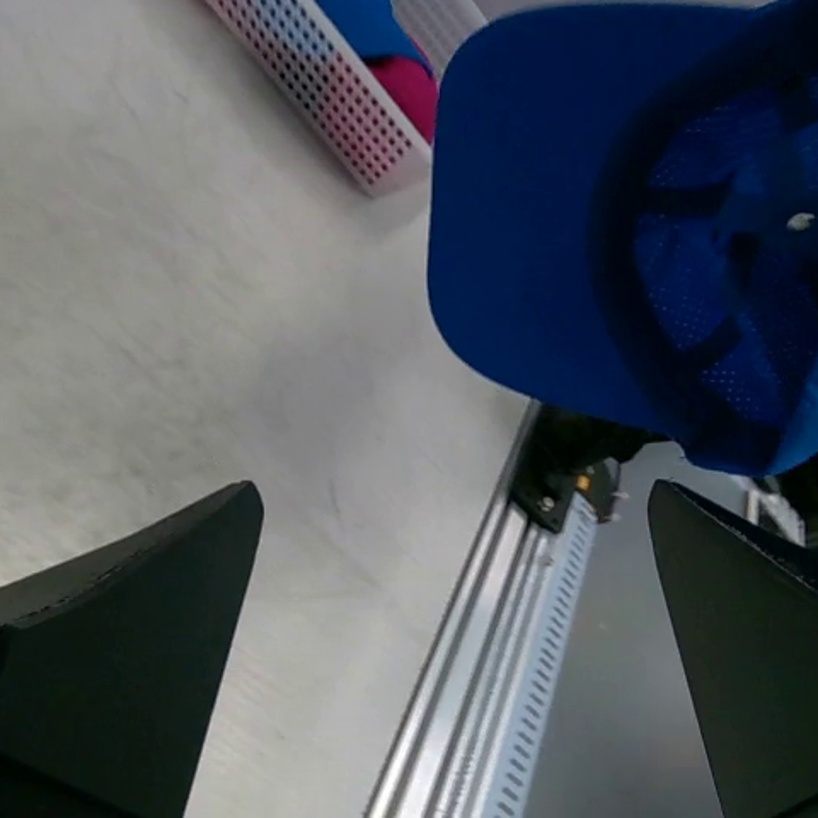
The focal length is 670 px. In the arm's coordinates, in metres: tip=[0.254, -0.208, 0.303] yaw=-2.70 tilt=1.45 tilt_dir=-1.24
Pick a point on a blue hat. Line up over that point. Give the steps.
Blue hat: pixel (718, 305)
Where the gripper would land: (64, 665)
Gap right in the picture ≈ 0.119 m
Gap up in the picture ≈ 0.107 m
Picture right, in the arm's axes = (cos(yaw), sin(yaw)) = (cos(-2.70), sin(-2.70)) = (-0.904, -0.427)
Picture up, in the arm's axes = (-sin(yaw), cos(yaw)) = (0.427, -0.904)
Move = gap right × picture right + gap up × picture up = 0.119 × (-0.904, -0.427) + 0.107 × (0.427, -0.904) = (-0.062, -0.148) m
Target = tip + move = (0.254, -0.208) + (-0.062, -0.148) = (0.192, -0.356) m
Length of the move = √((-0.062)² + (-0.148)²) = 0.160 m
Lined up already (within 0.02 m)? 0.160 ≥ 0.02, so no
